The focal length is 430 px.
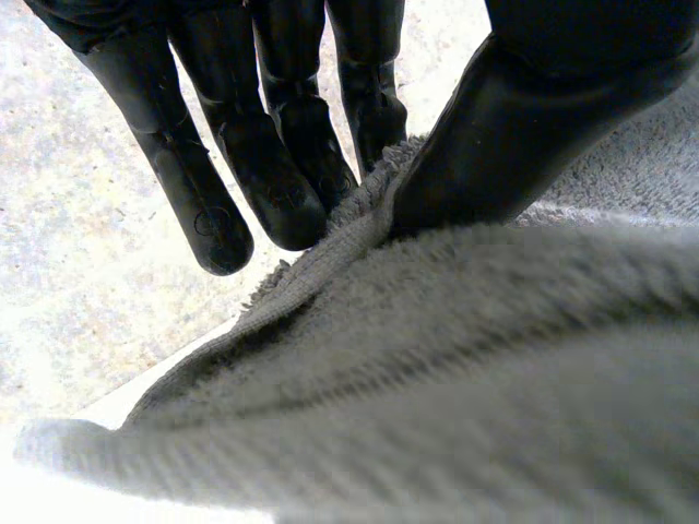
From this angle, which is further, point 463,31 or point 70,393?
point 463,31

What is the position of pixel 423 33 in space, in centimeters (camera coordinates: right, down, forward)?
(10.7, -34.4, 63.0)

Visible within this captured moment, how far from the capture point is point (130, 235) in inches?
18.56

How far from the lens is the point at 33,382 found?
1.442 ft

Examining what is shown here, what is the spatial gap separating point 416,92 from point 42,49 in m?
0.457

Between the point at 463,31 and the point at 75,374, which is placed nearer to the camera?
the point at 75,374

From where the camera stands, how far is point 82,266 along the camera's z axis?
0.453 m

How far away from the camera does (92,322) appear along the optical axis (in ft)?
1.509

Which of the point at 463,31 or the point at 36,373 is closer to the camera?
the point at 36,373

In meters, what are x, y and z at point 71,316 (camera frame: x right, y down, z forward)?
(-0.296, 0.054, 0.451)

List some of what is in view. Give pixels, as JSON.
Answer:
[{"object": "towel", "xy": [437, 372]}]

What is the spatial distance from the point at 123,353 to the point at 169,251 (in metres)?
0.124

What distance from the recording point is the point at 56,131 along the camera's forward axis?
43.5cm

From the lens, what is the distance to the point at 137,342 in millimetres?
481

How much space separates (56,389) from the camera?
0.449 meters

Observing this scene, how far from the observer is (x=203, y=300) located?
511mm

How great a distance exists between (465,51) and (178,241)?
0.519 metres
